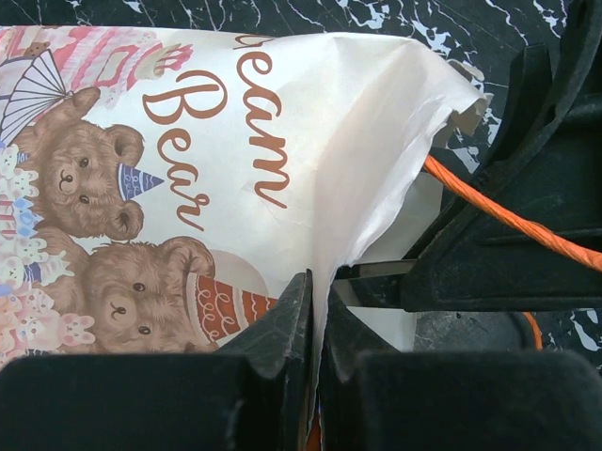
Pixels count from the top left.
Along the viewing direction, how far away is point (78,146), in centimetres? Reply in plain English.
The distance between the lens and point (78,146) is 16.3 cm.
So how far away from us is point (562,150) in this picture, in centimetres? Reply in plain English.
The distance between the lens and point (562,150) is 13.0 cm.
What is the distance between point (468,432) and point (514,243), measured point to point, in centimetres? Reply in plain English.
Taking depth into account, point (468,432) and point (514,243) are 12.5 cm apart.
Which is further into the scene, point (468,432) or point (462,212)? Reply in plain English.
Checking point (468,432) against point (462,212), the farther from the camera turns out to be point (462,212).
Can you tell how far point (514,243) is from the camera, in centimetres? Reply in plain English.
Point (514,243) lies at roughly 13.7 cm from the camera.
